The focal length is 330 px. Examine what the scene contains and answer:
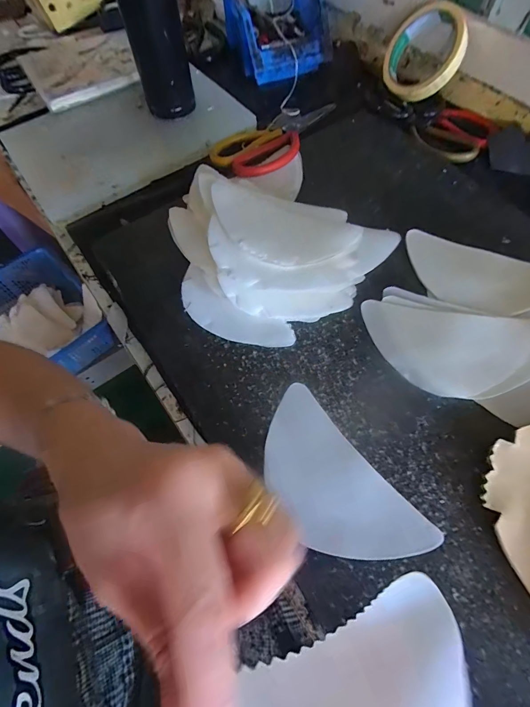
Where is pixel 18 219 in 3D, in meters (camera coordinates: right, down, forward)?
(-0.796, -0.432, 1.073)

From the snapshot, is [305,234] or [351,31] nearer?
[305,234]

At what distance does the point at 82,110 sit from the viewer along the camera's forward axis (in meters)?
0.48

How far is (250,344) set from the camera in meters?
0.30

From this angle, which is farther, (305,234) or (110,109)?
(110,109)

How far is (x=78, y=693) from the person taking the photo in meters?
0.20

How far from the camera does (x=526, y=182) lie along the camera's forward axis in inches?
15.98

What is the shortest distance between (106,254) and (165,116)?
0.779 feet

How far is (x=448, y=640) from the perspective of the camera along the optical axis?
15.3 centimetres

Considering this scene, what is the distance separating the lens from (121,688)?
245mm

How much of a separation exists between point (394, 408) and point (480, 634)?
0.489 ft

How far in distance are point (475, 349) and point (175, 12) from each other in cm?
45.2

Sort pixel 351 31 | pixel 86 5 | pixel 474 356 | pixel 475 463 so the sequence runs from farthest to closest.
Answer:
1. pixel 86 5
2. pixel 351 31
3. pixel 474 356
4. pixel 475 463

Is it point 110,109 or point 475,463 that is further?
point 110,109

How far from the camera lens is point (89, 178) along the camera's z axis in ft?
1.34

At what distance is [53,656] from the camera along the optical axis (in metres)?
0.19

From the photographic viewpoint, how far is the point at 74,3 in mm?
593

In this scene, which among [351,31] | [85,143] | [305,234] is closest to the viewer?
[305,234]

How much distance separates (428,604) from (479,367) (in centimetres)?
18.8

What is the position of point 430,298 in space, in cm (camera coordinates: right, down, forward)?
(15.4, -5.2, 31.0)

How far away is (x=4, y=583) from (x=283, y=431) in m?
0.19

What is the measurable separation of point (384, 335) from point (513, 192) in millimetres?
272

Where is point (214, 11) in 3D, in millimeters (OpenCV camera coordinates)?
(-98, -663, 644)
